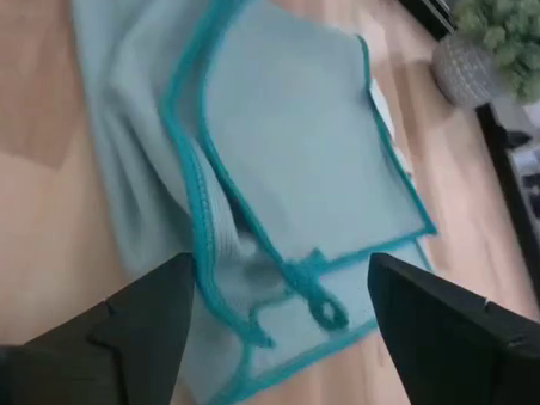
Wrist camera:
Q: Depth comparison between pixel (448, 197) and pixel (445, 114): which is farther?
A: pixel (445, 114)
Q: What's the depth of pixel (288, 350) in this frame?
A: 16.8 cm
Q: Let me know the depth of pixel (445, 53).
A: 45.9 cm
